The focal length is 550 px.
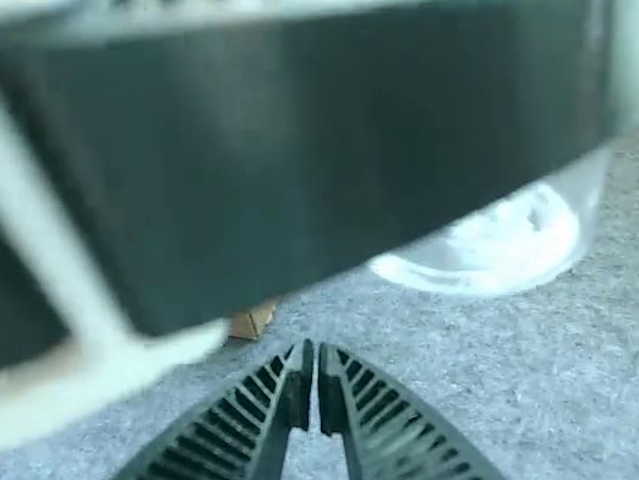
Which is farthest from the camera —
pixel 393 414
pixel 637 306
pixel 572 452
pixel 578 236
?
pixel 578 236

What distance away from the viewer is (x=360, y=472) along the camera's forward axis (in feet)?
0.29

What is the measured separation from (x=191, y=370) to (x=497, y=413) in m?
0.13

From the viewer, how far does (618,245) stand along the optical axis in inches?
10.75

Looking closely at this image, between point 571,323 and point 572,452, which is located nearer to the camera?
point 572,452

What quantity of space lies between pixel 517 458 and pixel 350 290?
107mm

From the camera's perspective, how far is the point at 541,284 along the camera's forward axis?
0.26m

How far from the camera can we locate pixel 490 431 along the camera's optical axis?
0.682 feet

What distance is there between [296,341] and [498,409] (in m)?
0.09

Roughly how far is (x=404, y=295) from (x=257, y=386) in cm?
16.1

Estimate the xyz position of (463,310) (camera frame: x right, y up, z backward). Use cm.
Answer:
(6.7, -3.3, -25.3)

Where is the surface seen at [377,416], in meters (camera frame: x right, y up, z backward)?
(0.011, -0.032, -0.100)

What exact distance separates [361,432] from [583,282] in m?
0.20

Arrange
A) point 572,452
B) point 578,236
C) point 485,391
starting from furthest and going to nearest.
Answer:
1. point 578,236
2. point 485,391
3. point 572,452

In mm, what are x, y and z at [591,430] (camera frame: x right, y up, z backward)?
(103, -72, -203)

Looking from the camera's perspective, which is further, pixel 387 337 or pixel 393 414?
pixel 387 337

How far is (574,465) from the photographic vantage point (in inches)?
7.63

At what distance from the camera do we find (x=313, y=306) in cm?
26.5

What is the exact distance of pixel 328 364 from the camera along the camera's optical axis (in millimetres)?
118

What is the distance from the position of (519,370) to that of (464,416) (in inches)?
1.30

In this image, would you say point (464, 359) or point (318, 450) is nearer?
point (318, 450)

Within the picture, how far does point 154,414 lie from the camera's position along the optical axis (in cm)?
23.1

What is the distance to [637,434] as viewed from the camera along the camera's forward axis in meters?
0.20
